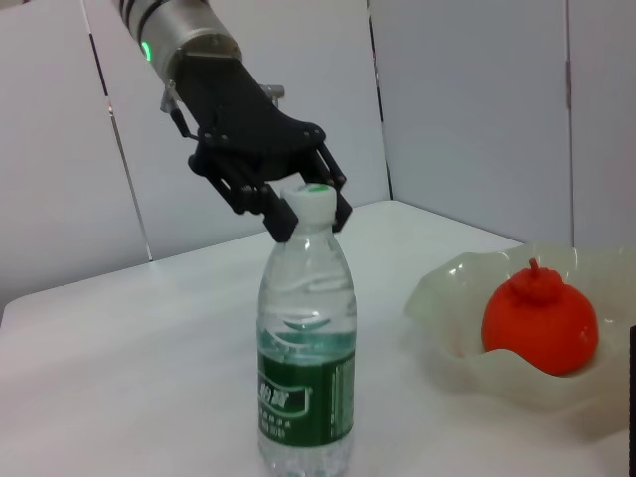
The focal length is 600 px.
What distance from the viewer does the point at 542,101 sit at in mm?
637

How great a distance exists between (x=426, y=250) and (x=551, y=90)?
236 mm

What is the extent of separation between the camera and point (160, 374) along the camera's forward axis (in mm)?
556

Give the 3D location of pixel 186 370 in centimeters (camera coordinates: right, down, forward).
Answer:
(-12.7, 11.9, 55.5)

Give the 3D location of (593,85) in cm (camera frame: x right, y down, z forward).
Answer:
(25.3, -14.5, 57.2)

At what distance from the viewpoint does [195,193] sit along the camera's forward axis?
887 millimetres

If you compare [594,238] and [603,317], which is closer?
[603,317]

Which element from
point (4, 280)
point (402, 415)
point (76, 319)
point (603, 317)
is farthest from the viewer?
point (4, 280)

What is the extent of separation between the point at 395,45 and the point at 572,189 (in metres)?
0.366

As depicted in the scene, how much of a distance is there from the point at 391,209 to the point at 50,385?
56.2cm

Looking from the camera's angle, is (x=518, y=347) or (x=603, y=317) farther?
(x=603, y=317)

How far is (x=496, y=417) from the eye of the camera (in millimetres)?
423

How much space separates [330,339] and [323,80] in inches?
24.93

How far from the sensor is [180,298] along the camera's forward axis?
727mm

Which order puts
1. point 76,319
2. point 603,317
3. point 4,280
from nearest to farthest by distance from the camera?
point 603,317
point 76,319
point 4,280

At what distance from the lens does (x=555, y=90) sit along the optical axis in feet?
2.023

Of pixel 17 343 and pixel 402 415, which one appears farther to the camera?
pixel 17 343

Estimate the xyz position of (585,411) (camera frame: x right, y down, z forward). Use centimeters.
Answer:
(17.7, 11.7, 41.3)

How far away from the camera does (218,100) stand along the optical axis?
38.2cm

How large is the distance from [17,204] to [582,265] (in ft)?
2.255

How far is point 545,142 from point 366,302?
0.258 metres

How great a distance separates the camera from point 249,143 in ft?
1.206

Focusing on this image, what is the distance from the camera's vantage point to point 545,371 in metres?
0.449
